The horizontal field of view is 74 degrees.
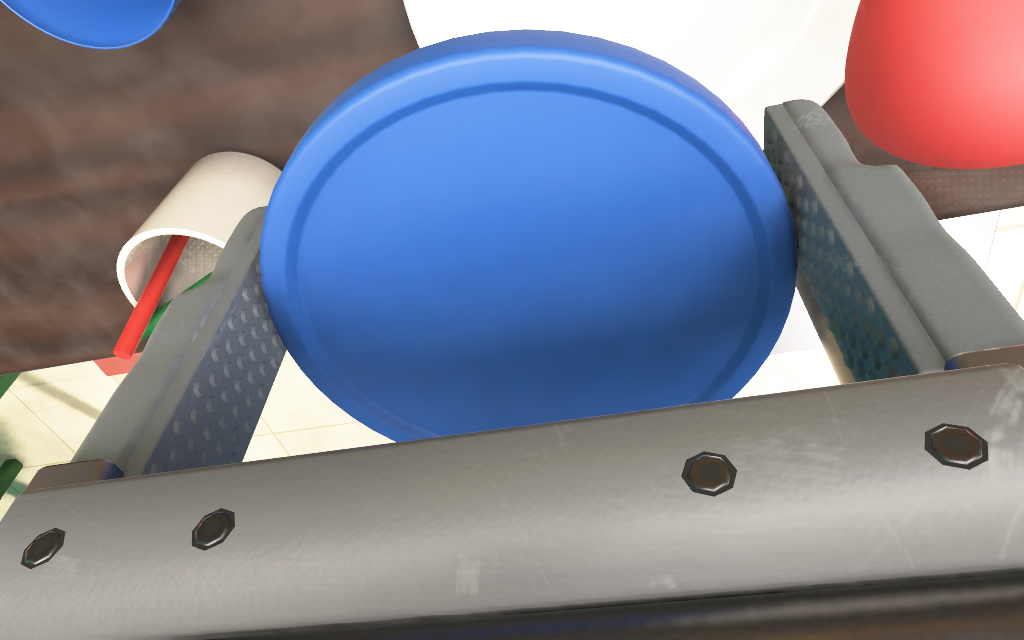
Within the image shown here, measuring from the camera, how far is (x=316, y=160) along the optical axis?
11.4 centimetres

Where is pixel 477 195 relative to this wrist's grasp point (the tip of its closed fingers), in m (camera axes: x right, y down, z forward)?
(-0.008, 0.006, -0.032)

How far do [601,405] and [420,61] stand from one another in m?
0.085

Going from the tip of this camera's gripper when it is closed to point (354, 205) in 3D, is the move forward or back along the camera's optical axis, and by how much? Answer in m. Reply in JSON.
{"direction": "back", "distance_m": 0.030}

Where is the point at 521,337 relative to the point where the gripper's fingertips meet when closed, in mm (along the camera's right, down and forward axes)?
(0, 31, -10)

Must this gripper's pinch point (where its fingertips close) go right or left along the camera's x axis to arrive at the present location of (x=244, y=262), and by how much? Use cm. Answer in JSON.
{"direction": "left", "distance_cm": 5.6}

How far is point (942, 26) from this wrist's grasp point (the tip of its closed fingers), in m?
0.152

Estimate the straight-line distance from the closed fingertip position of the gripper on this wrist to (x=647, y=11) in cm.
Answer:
27.0

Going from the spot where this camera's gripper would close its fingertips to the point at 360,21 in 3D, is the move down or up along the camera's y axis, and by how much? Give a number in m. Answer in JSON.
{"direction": "up", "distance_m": 0.141}

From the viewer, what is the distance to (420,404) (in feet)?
0.514

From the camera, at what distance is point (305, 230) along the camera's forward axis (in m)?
0.126

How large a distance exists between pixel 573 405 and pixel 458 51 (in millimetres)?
83

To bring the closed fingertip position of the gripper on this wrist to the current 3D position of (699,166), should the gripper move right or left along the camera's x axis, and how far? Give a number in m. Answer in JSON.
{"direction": "right", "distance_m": 0.030}

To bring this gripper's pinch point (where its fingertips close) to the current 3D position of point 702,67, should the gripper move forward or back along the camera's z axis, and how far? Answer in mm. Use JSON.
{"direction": "forward", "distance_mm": 238}

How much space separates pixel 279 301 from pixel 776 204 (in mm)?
95

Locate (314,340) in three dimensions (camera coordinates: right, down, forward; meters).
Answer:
(-0.042, 0.004, 0.144)

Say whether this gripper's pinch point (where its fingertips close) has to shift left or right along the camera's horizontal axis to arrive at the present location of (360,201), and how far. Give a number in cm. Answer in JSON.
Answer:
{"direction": "left", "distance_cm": 2.9}

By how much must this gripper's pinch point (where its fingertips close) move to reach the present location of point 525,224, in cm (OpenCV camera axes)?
(0.1, 1.0, -2.9)

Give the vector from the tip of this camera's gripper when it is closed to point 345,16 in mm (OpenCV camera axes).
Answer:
(-95, -143, 230)

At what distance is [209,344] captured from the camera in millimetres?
120
